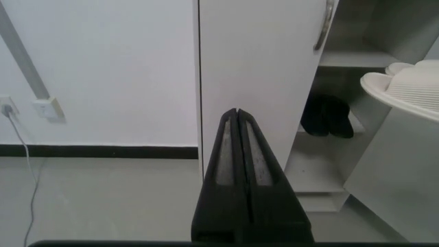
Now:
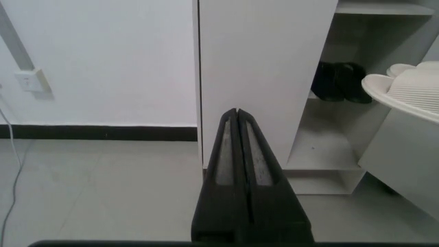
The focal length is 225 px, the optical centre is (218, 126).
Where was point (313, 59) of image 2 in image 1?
[299, 107]
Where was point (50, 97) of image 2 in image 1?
[63, 121]
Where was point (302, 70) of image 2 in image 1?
[290, 116]
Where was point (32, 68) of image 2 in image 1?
[48, 97]
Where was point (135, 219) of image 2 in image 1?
[142, 236]
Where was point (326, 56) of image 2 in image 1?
[316, 87]
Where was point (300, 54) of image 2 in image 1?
[288, 104]
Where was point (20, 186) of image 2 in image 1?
[37, 204]
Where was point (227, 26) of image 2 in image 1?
[224, 85]
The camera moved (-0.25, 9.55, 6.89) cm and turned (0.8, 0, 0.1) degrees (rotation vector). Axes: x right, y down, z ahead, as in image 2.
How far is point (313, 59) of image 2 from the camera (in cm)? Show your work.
Match in image 1: (299, 107)
Lens distortion: small
With the camera's turn undone = (299, 107) rotated by (-0.8, 0, -0.1) degrees = (299, 110)
Shift in y = 110 - 59 = 51 px
Pixels from centre = 110 - 126 = -16 px
Depth = (focal length * move down - pixels from centre * move ahead) / shift = (225 * 9.55 - (-16) * 6.89) / 51 = (2148.75 - (-110.24)) / 51 = 2258.99 / 51 = 44.3 cm
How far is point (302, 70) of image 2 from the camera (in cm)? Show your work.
Match in image 1: (290, 116)
Lens distortion: small
With the camera's turn undone = (290, 116) rotated by (-0.8, 0, -0.1) degrees = (290, 119)
Shift in y = 119 - 70 = 49 px
Pixels from centre = 119 - 126 = -7 px
Depth = (focal length * move down - pixels from centre * move ahead) / shift = (225 * 9.55 - (-7) * 6.89) / 49 = (2148.75 - (-48.23)) / 49 = 2196.98 / 49 = 44.8 cm
